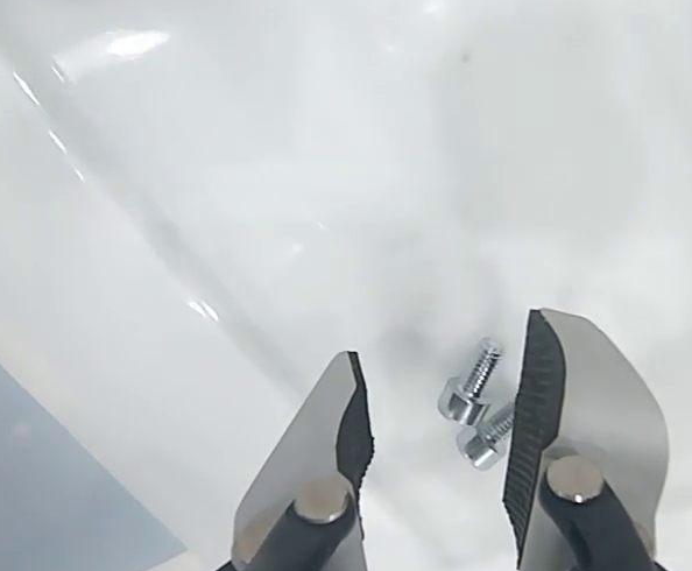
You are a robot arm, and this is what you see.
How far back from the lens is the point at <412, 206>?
136 mm.
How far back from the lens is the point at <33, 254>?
172 mm.
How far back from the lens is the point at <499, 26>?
113 mm.
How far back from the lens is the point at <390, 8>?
118 mm.
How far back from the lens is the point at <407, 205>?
136 mm.
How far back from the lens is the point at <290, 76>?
131 mm.
